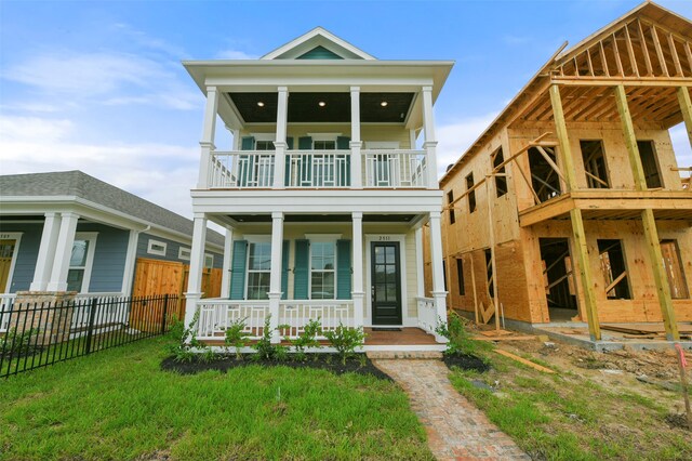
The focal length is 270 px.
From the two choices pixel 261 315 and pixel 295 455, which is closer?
pixel 295 455

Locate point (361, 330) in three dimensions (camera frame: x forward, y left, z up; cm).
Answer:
(541, -31, -198)

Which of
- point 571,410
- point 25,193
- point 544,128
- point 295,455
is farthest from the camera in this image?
point 544,128

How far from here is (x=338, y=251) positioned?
308 inches

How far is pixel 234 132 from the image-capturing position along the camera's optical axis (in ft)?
27.6

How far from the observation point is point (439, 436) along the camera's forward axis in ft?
9.16

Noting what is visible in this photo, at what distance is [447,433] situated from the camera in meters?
2.86

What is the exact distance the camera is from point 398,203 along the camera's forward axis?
6160 mm

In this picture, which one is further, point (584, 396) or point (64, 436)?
point (584, 396)

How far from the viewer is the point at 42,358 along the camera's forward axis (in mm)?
5328

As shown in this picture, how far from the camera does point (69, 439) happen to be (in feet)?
8.48

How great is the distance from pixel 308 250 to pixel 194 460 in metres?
5.70

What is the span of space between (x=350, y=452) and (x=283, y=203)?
4744 millimetres

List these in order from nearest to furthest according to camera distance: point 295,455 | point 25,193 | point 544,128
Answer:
point 295,455 → point 25,193 → point 544,128

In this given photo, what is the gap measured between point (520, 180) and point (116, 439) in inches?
425

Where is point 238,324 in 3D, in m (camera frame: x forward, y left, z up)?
(5.55, 2.19, -1.90)

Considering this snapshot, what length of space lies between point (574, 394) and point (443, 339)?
2182 millimetres

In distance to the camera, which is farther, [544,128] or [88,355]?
[544,128]

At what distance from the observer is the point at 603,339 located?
621 cm

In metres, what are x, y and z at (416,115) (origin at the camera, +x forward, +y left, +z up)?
(7.95, -2.06, 3.35)

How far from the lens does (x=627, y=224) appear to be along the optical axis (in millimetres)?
8562

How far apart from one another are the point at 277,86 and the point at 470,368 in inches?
288

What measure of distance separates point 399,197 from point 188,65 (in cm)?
585
